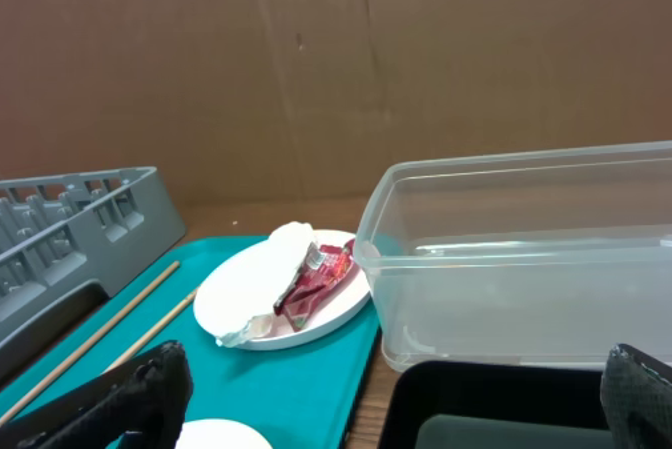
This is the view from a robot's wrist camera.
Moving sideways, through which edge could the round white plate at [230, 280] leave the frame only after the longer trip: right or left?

Right.

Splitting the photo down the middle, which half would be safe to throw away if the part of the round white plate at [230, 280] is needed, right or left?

Right.

